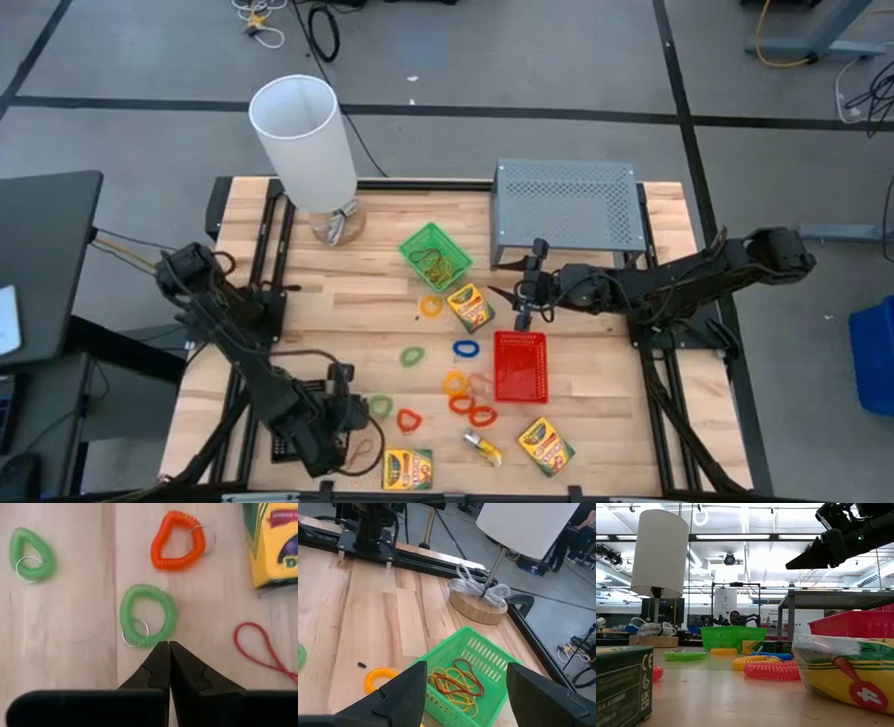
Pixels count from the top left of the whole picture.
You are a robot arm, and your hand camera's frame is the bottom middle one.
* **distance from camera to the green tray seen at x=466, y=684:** 34.7 cm
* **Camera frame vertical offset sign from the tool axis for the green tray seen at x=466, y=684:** down
